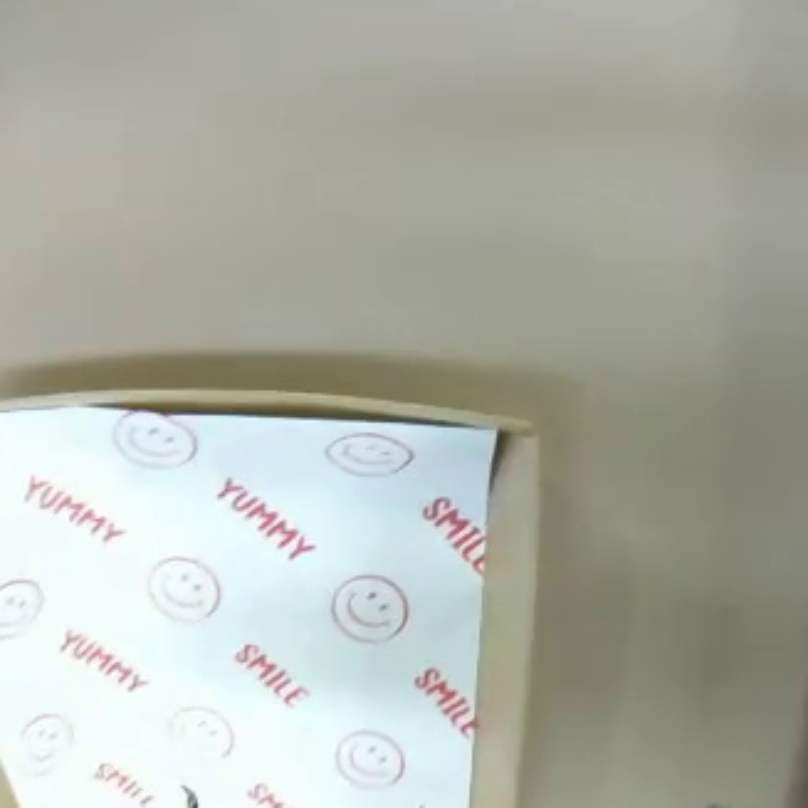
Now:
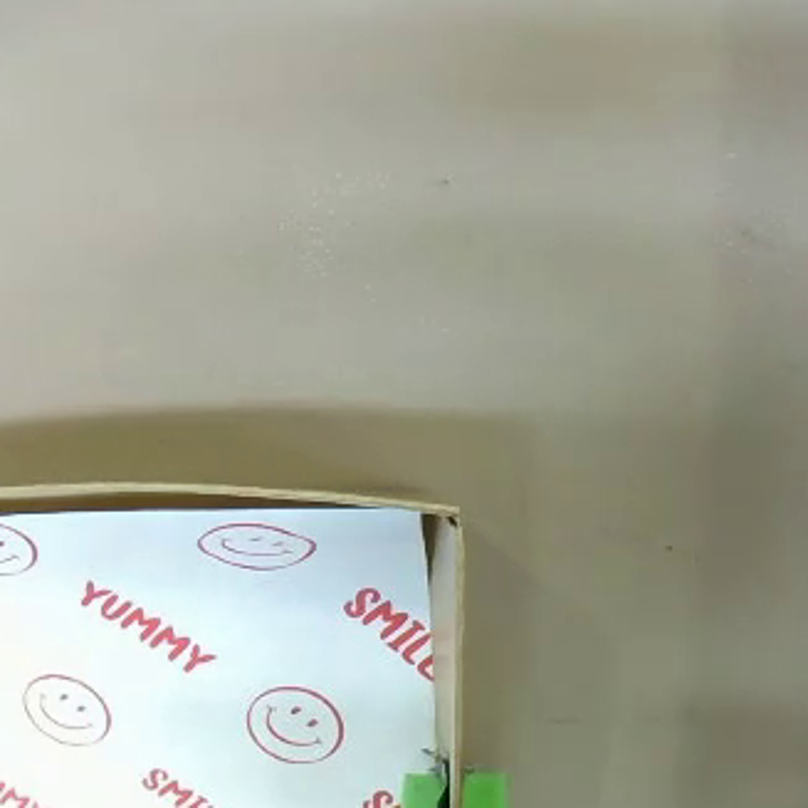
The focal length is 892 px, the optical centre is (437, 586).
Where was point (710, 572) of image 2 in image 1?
[714, 494]
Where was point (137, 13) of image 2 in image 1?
[313, 64]
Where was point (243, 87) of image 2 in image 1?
[392, 127]
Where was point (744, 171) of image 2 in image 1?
[742, 205]
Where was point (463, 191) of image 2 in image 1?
[547, 212]
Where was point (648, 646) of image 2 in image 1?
[667, 550]
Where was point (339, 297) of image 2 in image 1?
[455, 282]
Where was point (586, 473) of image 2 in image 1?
[626, 416]
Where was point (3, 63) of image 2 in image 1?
[202, 88]
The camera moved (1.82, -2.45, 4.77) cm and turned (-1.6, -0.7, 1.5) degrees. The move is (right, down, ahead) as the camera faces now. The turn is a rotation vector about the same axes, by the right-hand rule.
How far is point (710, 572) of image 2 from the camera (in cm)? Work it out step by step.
Match in image 1: (714, 494)
Lens distortion: too large to triangulate
Estimated depth: about 13.8 cm
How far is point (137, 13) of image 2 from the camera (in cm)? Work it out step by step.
Match in image 1: (313, 64)
Lens distortion: too large to triangulate
Estimated depth: about 10.7 cm
